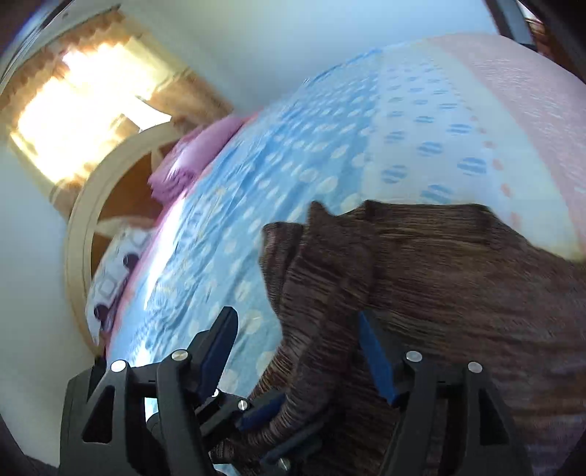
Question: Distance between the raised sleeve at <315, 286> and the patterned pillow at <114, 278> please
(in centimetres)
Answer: 100 centimeters

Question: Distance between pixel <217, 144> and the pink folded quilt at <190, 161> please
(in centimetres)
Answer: 19 centimeters

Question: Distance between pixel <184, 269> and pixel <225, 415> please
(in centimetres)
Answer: 38 centimeters

